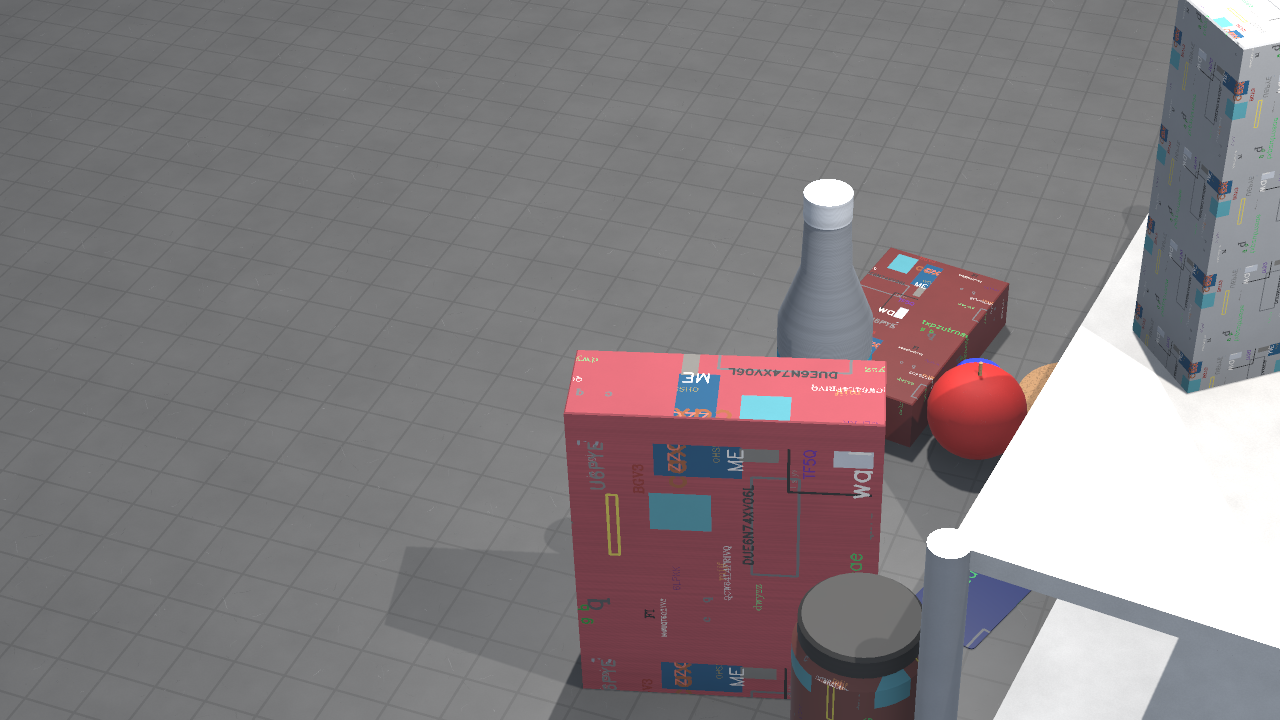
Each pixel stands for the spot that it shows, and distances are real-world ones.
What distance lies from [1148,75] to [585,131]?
0.491 meters

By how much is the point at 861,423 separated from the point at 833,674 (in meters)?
0.134

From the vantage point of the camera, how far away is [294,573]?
1.332 m

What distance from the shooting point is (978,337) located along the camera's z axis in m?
1.469

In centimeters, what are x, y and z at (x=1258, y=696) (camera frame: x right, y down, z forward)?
(35.9, 19.5, 120.3)

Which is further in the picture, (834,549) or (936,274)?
(936,274)

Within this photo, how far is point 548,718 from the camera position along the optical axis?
48.24 inches

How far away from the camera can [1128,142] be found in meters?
1.709

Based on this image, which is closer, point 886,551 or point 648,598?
point 648,598

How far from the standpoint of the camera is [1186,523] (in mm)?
993

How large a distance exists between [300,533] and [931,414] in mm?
425

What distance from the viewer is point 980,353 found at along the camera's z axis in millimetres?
1484

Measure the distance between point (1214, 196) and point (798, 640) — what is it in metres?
0.308

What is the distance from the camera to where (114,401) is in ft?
4.853

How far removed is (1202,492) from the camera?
1010 mm

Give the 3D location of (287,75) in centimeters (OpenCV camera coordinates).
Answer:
(-31.3, -25.3, 184.3)

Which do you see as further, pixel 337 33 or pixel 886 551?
pixel 337 33
